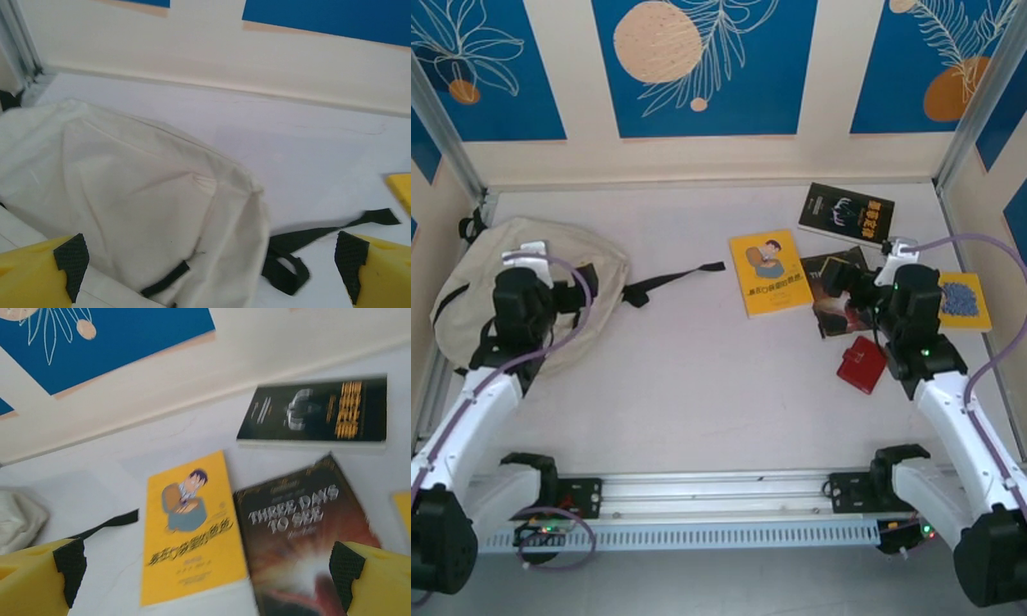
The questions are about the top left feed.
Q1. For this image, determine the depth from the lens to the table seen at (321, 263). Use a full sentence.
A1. The table seen at (321, 263) has a depth from the camera of 29.8cm.

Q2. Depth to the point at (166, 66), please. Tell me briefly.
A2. The point at (166, 66) appears at a camera distance of 49.3cm.

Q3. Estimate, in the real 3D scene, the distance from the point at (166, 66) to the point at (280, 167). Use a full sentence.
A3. Measured in 3D, the distance from the point at (166, 66) to the point at (280, 167) is 29.1cm.

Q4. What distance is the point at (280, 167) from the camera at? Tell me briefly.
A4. The depth of the point at (280, 167) is 39.1cm.

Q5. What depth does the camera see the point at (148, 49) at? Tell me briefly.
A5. From the lens, the point at (148, 49) is about 46.8cm away.

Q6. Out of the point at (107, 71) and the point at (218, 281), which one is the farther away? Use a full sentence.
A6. Of the two, the point at (107, 71) and the point at (218, 281), the farther is the point at (107, 71).

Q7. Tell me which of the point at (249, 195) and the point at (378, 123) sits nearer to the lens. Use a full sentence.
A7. Out of the point at (249, 195) and the point at (378, 123), closest to the camera is the point at (249, 195).

